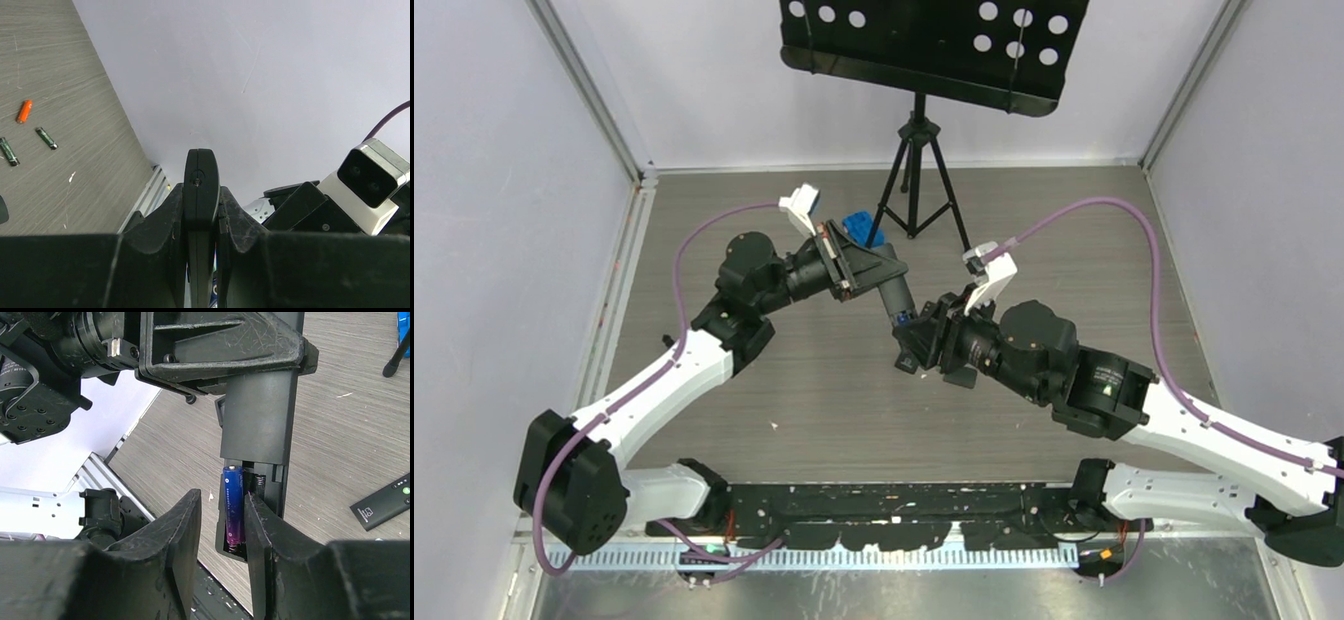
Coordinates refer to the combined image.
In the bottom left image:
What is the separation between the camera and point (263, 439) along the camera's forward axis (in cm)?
13.7

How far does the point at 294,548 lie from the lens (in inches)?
2.87

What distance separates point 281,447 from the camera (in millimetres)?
133

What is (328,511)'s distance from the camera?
0.39 meters

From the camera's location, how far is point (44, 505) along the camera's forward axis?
418mm

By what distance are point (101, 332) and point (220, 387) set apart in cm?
9.0

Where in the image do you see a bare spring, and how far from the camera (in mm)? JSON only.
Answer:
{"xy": [260, 481], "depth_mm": 140}

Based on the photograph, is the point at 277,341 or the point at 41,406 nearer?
the point at 277,341

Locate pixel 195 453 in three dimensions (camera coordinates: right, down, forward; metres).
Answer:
(-0.019, -0.026, 0.579)

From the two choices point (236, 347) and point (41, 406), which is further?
point (41, 406)

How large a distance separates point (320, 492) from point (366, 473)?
7.0 cm

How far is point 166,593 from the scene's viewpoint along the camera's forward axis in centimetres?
7.5

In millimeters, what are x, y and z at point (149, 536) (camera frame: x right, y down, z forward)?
(-17, 22, 87)

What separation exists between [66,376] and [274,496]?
20.1 centimetres

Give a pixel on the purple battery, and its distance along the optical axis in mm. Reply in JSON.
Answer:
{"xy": [233, 511], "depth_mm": 146}

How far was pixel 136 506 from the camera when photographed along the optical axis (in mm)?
604

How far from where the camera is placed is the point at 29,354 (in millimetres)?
216

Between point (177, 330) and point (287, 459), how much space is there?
89mm

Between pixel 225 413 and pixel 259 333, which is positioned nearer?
pixel 259 333
